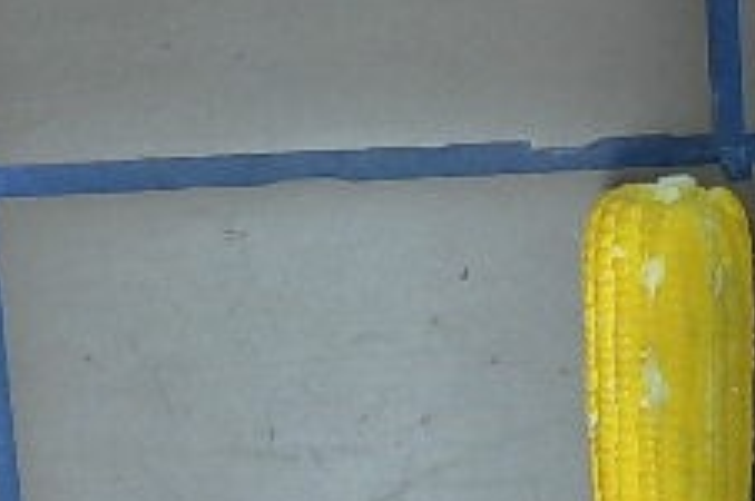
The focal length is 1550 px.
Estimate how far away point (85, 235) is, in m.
0.486
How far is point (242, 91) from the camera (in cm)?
47.7
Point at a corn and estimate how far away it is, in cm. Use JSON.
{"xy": [673, 295], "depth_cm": 43.1}
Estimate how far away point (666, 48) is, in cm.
47.2
